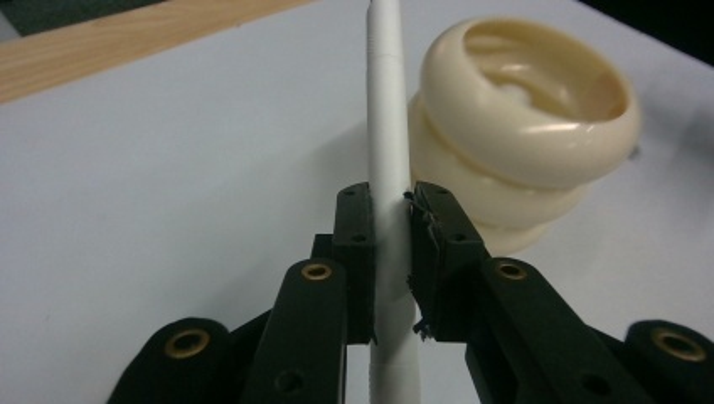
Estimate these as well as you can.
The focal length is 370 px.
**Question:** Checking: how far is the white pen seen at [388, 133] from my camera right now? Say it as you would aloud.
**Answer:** ninety-four millimetres

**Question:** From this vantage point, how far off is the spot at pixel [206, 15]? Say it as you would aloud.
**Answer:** three hundred fifty millimetres

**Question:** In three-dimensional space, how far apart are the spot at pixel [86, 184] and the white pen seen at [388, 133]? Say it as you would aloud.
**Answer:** one hundred ninety-two millimetres

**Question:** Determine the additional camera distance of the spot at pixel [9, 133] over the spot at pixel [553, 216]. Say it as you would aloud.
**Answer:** thirty-three millimetres

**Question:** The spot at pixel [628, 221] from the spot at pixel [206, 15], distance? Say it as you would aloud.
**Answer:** four hundred millimetres

